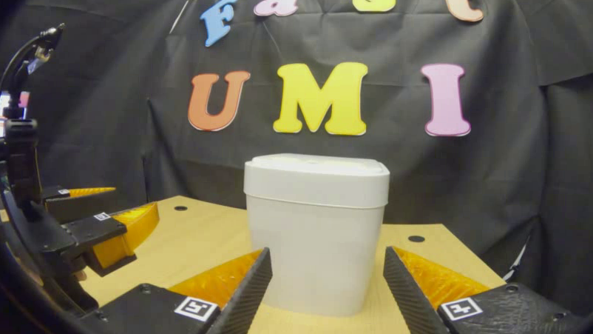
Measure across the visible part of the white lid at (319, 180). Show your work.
Real span: about 19.7 cm
Edge pixels: (245, 175), (388, 185)
Span in the image = sqrt((388 - 245)^2 + (185 - 175)^2) = 143 px
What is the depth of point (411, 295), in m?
0.091
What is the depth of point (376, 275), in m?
0.481
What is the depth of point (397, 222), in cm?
84.3
